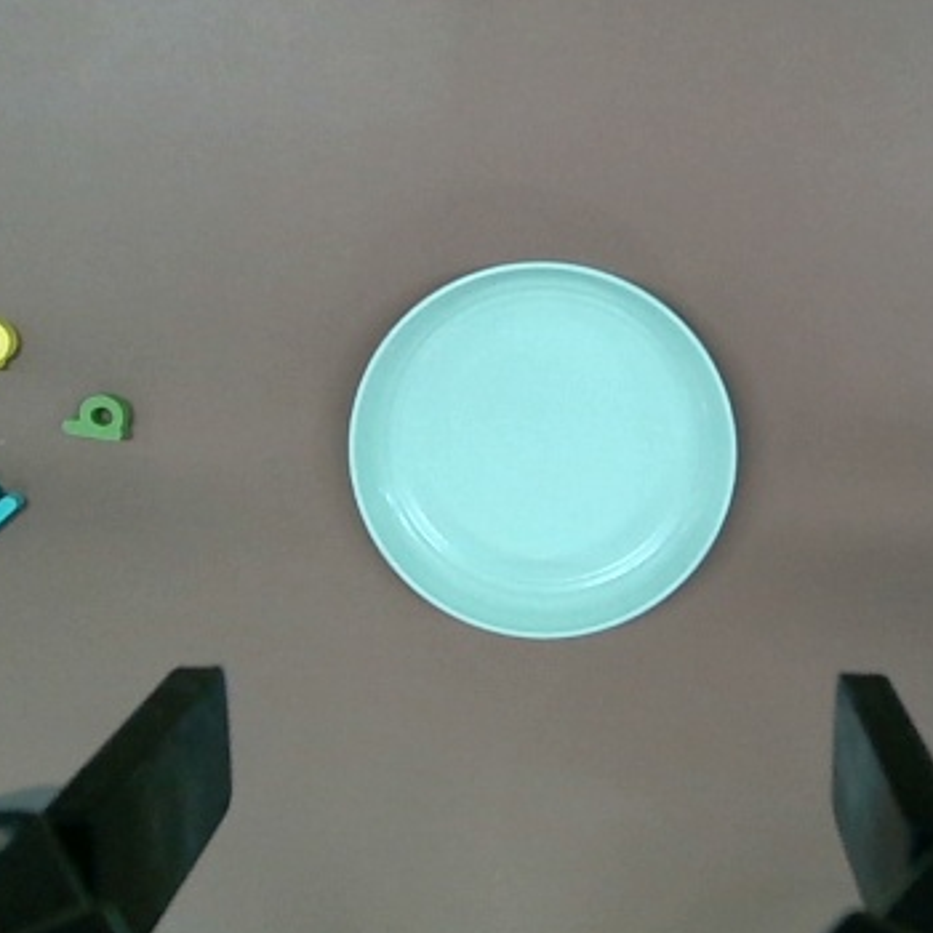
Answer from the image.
the green plate width	19.9 centimetres
